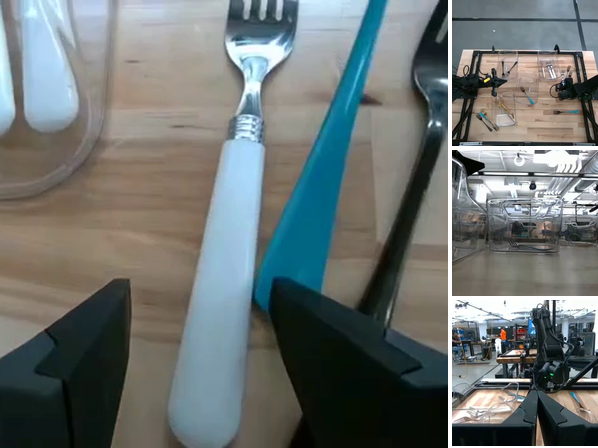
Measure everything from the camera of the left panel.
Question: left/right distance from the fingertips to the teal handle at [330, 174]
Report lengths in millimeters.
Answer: 36 mm to the right

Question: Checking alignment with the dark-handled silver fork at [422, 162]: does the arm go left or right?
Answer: right

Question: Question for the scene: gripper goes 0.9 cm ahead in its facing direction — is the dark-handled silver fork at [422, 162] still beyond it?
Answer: yes

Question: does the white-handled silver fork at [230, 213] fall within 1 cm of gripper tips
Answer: no

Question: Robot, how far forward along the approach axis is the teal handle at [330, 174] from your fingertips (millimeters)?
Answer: ~20 mm

